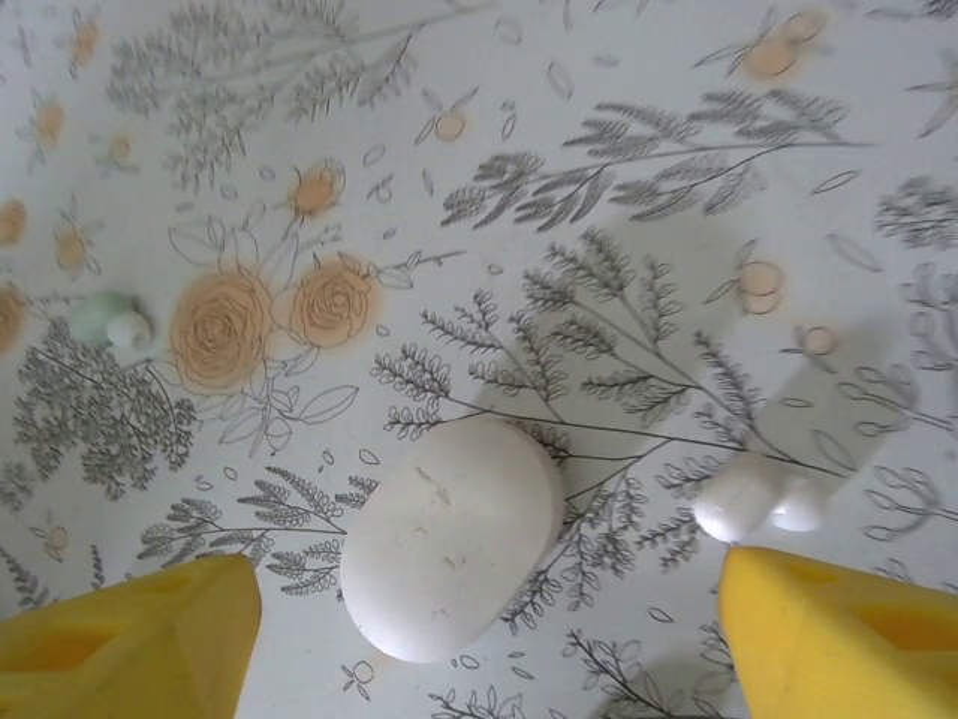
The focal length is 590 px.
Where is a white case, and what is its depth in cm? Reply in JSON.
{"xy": [449, 537], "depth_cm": 13.5}
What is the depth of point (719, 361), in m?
0.145
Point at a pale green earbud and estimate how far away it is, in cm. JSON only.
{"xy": [113, 319], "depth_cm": 19.0}
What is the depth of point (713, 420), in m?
0.143
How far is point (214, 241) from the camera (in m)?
0.197
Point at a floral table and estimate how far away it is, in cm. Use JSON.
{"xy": [627, 180], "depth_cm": 15.9}
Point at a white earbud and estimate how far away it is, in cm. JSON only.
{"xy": [756, 502], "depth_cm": 13.5}
